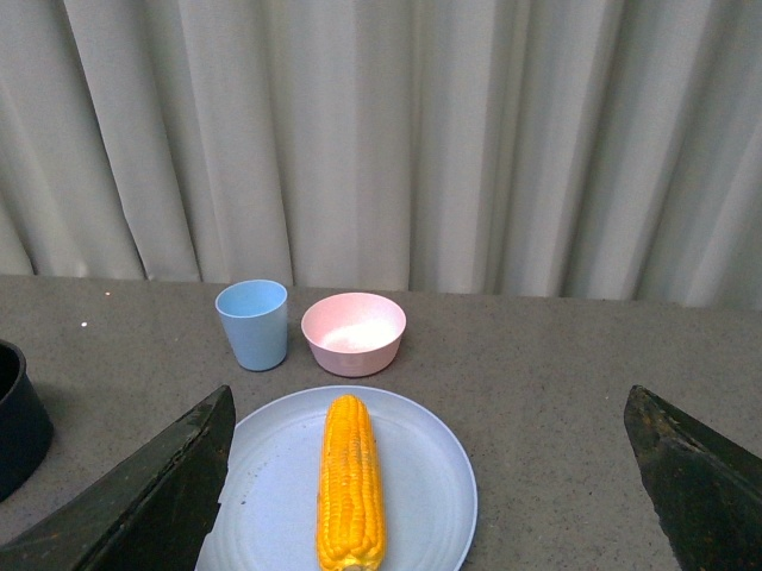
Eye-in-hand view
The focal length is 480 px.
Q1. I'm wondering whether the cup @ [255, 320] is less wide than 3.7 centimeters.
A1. No.

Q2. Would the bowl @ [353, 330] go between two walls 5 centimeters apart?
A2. No.

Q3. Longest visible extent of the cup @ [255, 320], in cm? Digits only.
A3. 10.3

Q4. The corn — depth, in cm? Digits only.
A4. 31.3

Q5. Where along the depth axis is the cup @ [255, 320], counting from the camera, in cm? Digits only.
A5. 49.9

